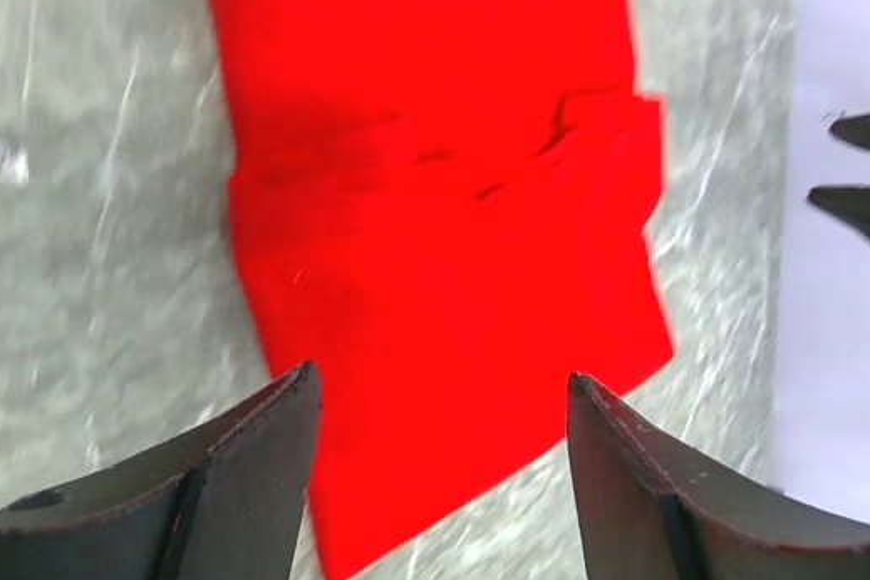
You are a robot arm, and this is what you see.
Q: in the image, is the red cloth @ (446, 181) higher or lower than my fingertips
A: higher
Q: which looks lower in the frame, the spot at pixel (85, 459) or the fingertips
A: the spot at pixel (85, 459)
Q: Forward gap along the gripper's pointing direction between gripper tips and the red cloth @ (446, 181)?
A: 15.6 centimetres
